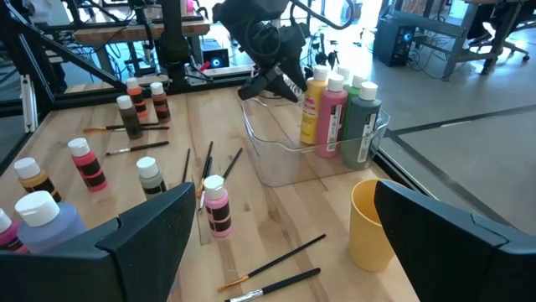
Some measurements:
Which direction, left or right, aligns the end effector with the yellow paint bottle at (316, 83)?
Right
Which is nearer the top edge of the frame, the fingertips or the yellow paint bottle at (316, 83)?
The yellow paint bottle at (316, 83)
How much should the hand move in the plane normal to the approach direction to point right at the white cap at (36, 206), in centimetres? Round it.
22 centimetres left, 8 centimetres down
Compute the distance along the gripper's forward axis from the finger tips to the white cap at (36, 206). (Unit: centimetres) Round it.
12 centimetres
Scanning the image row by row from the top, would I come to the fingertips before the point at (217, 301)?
Yes
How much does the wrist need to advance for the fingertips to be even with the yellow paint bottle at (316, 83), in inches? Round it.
17 inches
